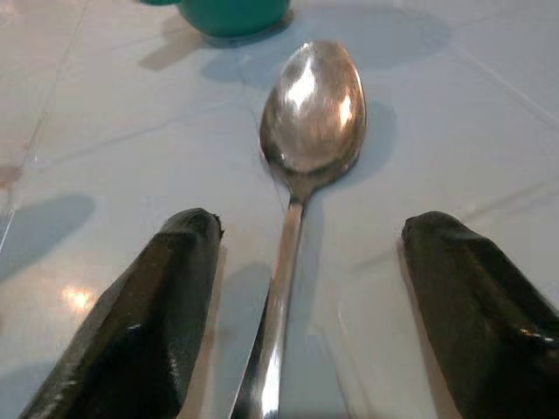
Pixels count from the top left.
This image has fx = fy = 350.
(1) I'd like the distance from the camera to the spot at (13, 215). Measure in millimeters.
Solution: 133 millimeters
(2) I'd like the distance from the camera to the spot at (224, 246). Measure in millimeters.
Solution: 111 millimeters
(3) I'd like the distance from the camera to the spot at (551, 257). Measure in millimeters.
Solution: 94 millimeters
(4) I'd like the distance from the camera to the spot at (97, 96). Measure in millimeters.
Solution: 184 millimeters
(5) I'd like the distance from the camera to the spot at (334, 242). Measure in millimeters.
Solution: 107 millimeters
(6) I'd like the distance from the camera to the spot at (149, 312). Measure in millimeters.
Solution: 60 millimeters
